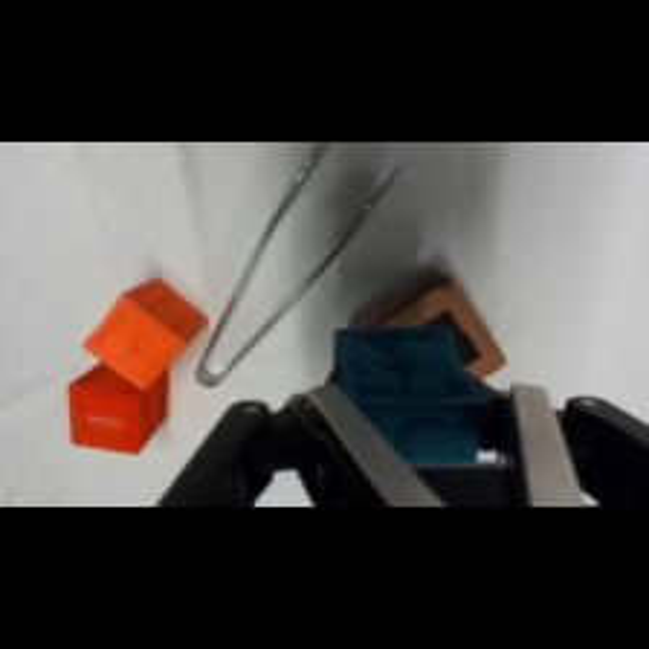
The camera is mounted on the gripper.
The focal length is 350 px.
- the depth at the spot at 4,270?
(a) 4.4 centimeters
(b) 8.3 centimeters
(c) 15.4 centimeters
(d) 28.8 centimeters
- d
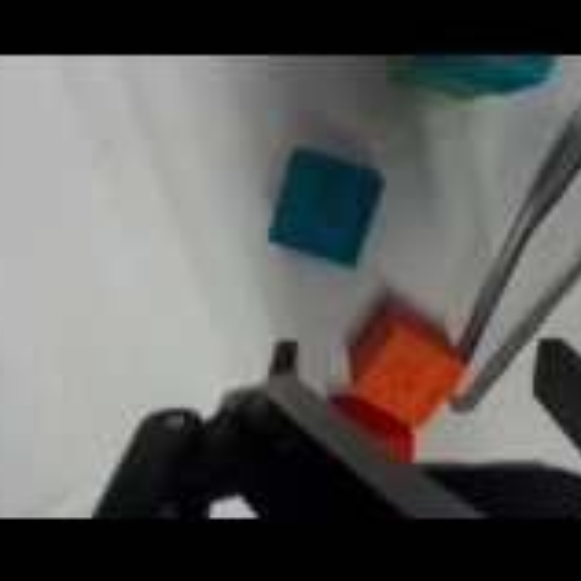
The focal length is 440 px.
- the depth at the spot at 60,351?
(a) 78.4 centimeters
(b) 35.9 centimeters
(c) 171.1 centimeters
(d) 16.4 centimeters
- b
